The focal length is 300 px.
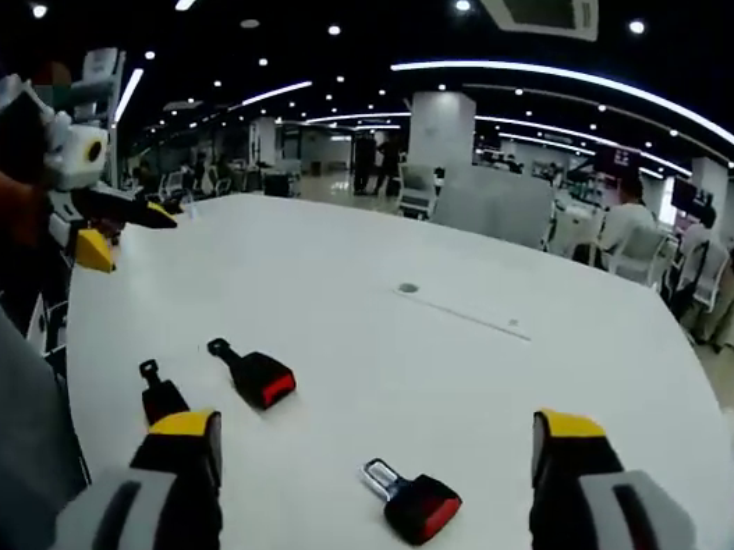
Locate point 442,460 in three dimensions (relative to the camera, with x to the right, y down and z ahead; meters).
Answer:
(0.072, 0.176, 0.234)

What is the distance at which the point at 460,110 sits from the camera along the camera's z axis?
4.71 m

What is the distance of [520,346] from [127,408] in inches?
22.01

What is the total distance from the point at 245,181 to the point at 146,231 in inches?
194.42

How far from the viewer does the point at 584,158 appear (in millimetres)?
4571

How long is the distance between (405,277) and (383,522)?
0.50 m

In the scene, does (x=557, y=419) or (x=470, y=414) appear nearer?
(x=557, y=419)

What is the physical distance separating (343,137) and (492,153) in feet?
10.55

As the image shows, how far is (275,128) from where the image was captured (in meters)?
5.91

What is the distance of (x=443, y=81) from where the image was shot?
4.36 m

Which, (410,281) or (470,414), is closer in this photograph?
(470,414)

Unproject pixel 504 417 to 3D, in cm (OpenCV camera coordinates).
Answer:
(15.8, 16.1, 28.1)

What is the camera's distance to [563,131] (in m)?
4.53

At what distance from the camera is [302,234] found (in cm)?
91.8

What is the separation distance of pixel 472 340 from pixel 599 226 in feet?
7.88

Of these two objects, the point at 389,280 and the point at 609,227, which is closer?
the point at 389,280

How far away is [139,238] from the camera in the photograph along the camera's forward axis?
2.915 ft

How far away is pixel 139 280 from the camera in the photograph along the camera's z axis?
553 millimetres

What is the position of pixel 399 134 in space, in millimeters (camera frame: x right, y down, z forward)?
(654, -2876, 5500)

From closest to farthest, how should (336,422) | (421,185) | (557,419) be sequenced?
(557,419)
(336,422)
(421,185)

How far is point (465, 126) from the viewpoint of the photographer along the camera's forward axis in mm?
4864

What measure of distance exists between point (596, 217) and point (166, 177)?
20.919ft

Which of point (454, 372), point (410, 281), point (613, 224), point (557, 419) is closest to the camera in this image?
point (557, 419)
